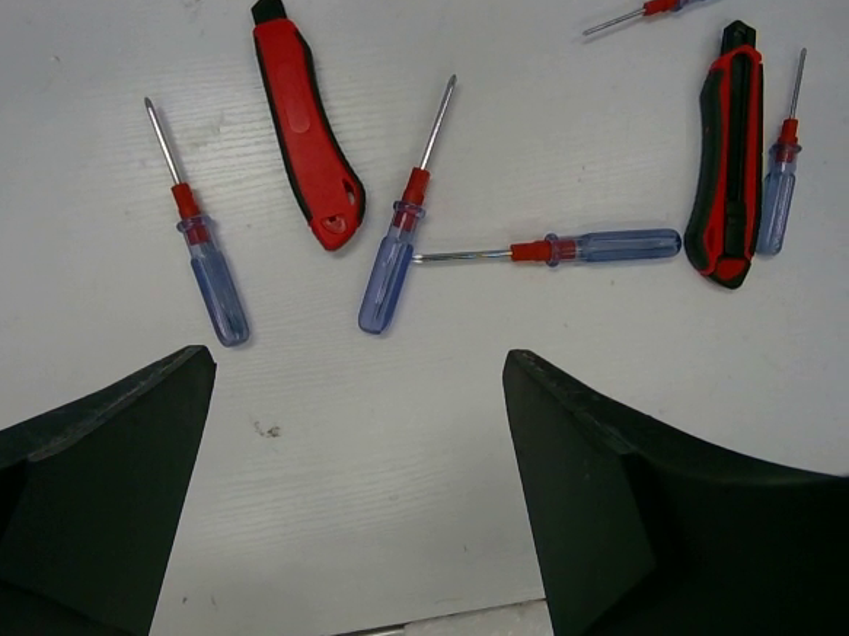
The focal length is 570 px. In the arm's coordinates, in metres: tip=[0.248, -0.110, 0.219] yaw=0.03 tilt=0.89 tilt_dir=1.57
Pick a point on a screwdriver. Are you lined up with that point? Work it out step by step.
Screwdriver: at (779, 178)
Spot straight below the gripper: (356, 326)
Gap right in the image: about 0.258 m
Gap up in the image: about 0.091 m
Image right, in the arm's axes = (cos(yaw), sin(yaw)) = (cos(0.03), sin(0.03)) = (1.000, 0.030)
Image up, in the arm's axes = (-sin(yaw), cos(yaw)) = (-0.030, 1.000)
Move = gap right * image right + gap up * image up = 0.258 * (1.000, 0.030) + 0.091 * (-0.030, 1.000) = (0.255, 0.099) m
Target = tip + move = (0.248, -0.110) + (0.255, 0.099) = (0.503, -0.011) m
Length of the move = sqrt(0.255^2 + 0.099^2) = 0.274 m
Lined up (within 0.02 m)? 0.274 >= 0.02, so no
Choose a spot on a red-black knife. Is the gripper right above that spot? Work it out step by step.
Red-black knife: at (725, 156)
Spot straight below the gripper: (356, 326)
Gap right in the image: about 0.221 m
Gap up in the image: about 0.103 m
Image right, in the arm's axes = (cos(yaw), sin(yaw)) = (cos(0.03), sin(0.03)) = (1.000, 0.030)
Image up, in the arm's axes = (-sin(yaw), cos(yaw)) = (-0.030, 1.000)
Move = gap right * image right + gap up * image up = 0.221 * (1.000, 0.030) + 0.103 * (-0.030, 1.000) = (0.218, 0.110) m
Target = tip + move = (0.248, -0.110) + (0.218, 0.110) = (0.466, 0.000) m
Length of the move = sqrt(0.218^2 + 0.110^2) = 0.244 m
Lined up (within 0.02 m)? 0.244 >= 0.02, so no
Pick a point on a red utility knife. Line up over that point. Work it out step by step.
Red utility knife: at (307, 141)
Spot straight below the gripper: (356, 326)
Gap right in the image: about -0.029 m
Gap up in the image: about 0.108 m
Image right, in the arm's axes = (cos(yaw), sin(yaw)) = (cos(0.03), sin(0.03)) = (1.000, 0.030)
Image up, in the arm's axes = (-sin(yaw), cos(yaw)) = (-0.030, 1.000)
Move = gap right * image right + gap up * image up = -0.029 * (1.000, 0.030) + 0.108 * (-0.030, 1.000) = (-0.032, 0.107) m
Target = tip + move = (0.248, -0.110) + (-0.032, 0.107) = (0.216, -0.003) m
Length of the move = sqrt((-0.032)^2 + 0.107^2) = 0.112 m
Lined up already (within 0.02 m)? 0.112 >= 0.02, so no
